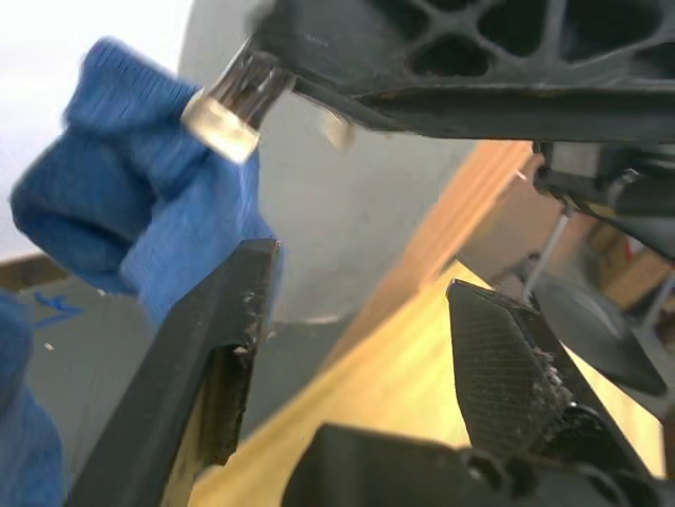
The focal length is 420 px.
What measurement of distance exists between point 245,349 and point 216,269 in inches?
0.87

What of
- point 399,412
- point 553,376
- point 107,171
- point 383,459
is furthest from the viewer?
point 399,412

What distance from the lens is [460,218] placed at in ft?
1.31

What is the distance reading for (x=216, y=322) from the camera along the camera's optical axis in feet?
0.21

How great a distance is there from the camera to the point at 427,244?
432mm

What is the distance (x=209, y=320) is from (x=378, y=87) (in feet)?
0.16

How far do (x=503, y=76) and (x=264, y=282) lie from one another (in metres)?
0.05

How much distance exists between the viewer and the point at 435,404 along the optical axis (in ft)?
1.28

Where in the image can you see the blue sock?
(127, 211)

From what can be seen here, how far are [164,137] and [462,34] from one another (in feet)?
0.24

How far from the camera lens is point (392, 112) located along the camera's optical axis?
2.94 inches

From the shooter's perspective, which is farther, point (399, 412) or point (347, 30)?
point (399, 412)

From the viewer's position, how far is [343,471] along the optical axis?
0.140 feet

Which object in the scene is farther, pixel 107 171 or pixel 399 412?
pixel 399 412

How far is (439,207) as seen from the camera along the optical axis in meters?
0.42

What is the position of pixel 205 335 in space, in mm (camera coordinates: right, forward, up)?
(-20, 62, -12)

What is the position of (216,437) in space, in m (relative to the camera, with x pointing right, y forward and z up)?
(-0.019, 0.066, -0.029)

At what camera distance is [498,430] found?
0.235 ft
